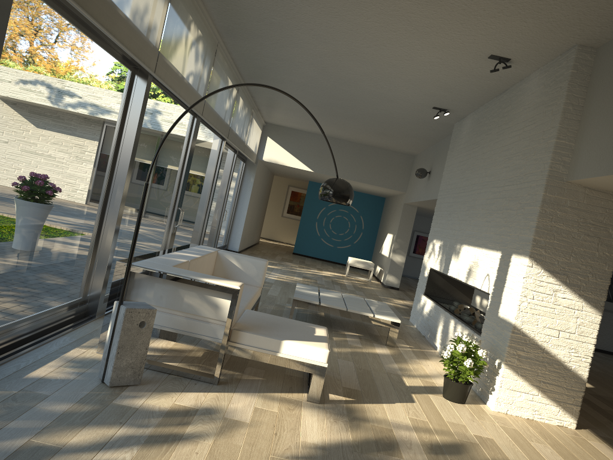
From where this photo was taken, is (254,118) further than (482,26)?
Yes

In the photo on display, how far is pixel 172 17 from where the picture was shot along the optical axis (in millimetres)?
4537

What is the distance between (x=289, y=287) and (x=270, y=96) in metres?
3.24

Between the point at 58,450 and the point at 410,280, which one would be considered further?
the point at 410,280

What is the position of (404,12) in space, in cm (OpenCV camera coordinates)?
(82, -176, 444)

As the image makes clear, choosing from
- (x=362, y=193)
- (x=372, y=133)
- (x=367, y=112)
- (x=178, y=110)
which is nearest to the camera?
(x=178, y=110)

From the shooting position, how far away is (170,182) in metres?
5.88

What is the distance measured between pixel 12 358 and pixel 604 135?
4226 mm

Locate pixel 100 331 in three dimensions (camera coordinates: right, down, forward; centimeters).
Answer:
(-159, 83, 409)

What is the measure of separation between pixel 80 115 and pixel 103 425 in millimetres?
2090

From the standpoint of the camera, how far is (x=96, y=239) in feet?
14.3

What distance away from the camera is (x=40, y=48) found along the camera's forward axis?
2.99 metres

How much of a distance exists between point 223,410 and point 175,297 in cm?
86

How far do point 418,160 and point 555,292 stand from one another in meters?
7.27

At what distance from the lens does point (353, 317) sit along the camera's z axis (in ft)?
19.3

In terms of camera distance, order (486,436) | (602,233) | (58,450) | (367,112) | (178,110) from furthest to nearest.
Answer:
(367,112)
(178,110)
(602,233)
(486,436)
(58,450)

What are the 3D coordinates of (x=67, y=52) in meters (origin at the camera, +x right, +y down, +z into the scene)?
(-1.48, -1.06, 3.29)

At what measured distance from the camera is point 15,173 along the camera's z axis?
3033mm

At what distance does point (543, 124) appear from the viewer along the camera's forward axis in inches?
181

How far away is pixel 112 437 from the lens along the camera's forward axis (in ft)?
8.24

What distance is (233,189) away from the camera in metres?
11.4

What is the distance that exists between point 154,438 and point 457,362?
8.66 ft

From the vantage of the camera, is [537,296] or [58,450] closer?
[58,450]
